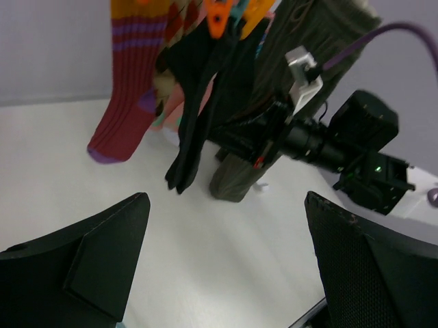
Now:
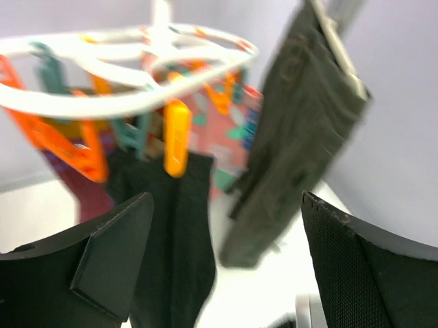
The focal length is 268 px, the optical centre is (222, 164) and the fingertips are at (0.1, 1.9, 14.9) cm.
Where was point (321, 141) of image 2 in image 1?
[336, 60]
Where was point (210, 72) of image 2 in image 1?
out of view
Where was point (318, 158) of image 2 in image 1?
[333, 74]
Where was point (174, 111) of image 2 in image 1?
out of view
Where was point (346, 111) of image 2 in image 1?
[362, 32]
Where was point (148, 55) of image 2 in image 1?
out of view
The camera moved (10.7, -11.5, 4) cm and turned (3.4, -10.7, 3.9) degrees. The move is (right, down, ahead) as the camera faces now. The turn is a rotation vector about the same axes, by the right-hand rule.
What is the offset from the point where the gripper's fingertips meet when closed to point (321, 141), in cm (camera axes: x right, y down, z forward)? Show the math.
Match in image 1: (336, 60)
Lens distortion: small
Corrected for the turn = (336, 60) rotated by (-3.4, 10.7, -3.9) degrees = (390, 59)
Parallax in y = 59 - 141 = -82 px
Pixels from centre = 59 - 164 = -105 px
Depth = (focal length · move down - pixels from centre · move ahead) / parallax = (268 · (-11.5) - (-105) · 4) / (-82) = (-3082 - (-420)) / (-82) = -2662 / (-82) = 32.5 cm
Right of the camera = (x - centre x) · depth / focal length = (321 - 222) · 32.5 / 268 = 12.0 cm
Down from the camera = (y - centre y) · depth / focal length = (141 - 164) · 32.5 / 268 = -2.8 cm
From the fingertips = (right, down, depth) - fingertips = (12.0, -2.8, 32.5) - (0.1, 1.9, 14.9) = (11.9, -4.7, 17.6) cm
Is that point where the fingertips would close? no
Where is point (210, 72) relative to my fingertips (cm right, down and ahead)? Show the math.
Match in image 1: out of view, so can't triangulate
Depth ≈ 23.0 cm
Right of the camera = (x - centre x) · depth / focal length = (210 - 222) · 23.0 / 268 = -1.0 cm
Down from the camera = (y - centre y) · depth / focal length = (72 - 164) · 23.0 / 268 = -7.9 cm
From the fingertips = (right, down, depth) - fingertips = (-1.0, -7.9, 23.0) - (0.1, 1.9, 14.9) = (-1.1, -9.8, 8.1) cm
Is that point where the fingertips would close? no
